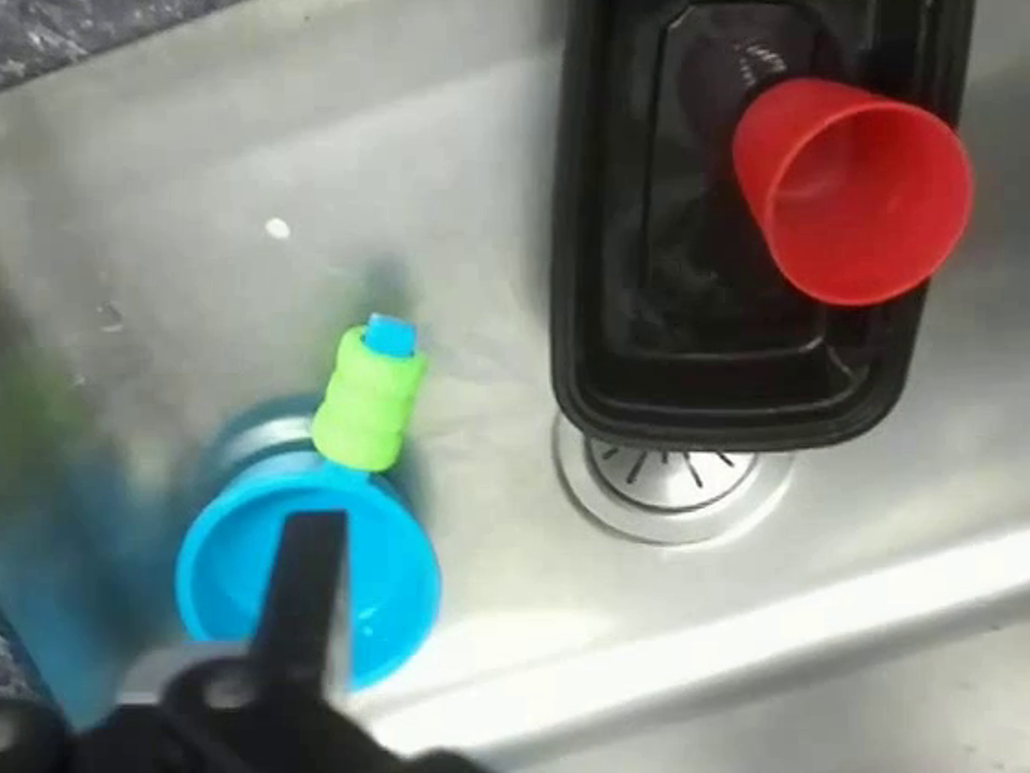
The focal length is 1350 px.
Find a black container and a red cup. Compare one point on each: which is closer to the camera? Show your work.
Black container: at (753, 393), depth ≈ 59.1 cm
Red cup: at (863, 201), depth ≈ 53.5 cm
Compare the depths: 53.5 < 59.1
Closer to the camera: red cup
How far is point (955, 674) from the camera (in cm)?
62.3
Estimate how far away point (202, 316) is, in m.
0.597
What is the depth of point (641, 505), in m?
0.653
